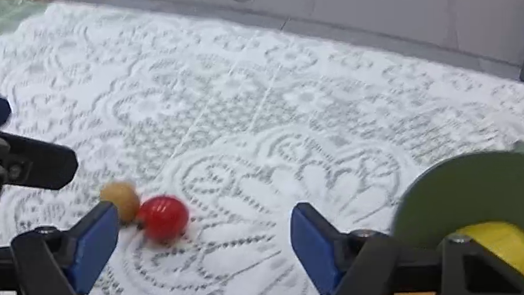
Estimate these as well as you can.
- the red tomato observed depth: 26.4cm
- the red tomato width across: 3.0cm
